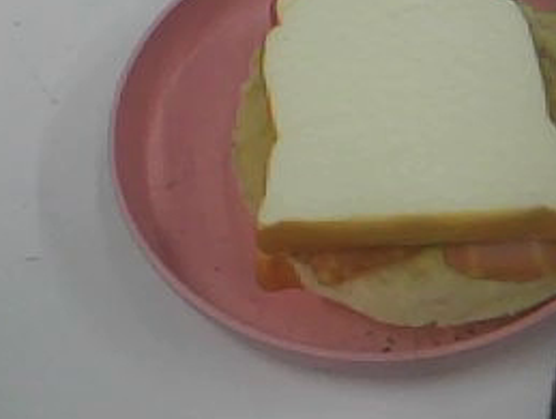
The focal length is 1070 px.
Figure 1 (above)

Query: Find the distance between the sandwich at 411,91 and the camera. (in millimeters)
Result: 393 mm
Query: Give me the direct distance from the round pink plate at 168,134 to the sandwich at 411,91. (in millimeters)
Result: 108 mm
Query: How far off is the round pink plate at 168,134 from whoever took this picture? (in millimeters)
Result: 444 mm
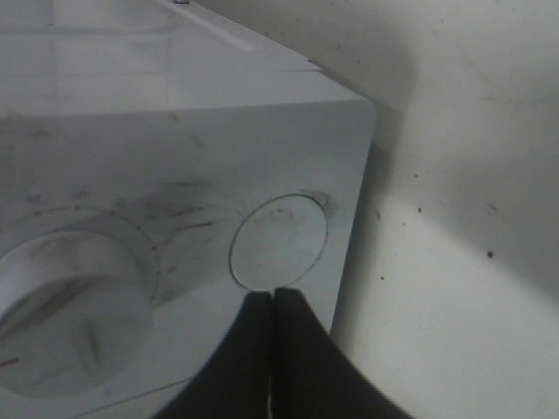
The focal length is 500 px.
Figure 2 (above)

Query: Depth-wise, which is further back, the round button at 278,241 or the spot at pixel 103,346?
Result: The round button at 278,241
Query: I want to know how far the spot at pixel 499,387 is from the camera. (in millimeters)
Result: 150 mm
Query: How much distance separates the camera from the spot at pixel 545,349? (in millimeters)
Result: 135 mm
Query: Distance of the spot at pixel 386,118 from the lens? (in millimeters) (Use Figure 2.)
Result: 176 mm
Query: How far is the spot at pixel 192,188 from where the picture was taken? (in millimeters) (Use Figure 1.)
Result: 431 mm
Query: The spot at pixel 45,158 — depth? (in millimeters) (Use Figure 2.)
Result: 111 mm
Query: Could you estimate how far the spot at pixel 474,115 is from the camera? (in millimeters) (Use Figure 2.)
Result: 145 mm
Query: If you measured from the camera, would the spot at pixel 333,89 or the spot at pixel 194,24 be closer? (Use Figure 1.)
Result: The spot at pixel 333,89
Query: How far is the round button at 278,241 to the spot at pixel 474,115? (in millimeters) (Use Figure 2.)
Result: 69 mm
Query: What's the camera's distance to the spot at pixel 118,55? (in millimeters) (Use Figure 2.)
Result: 158 mm
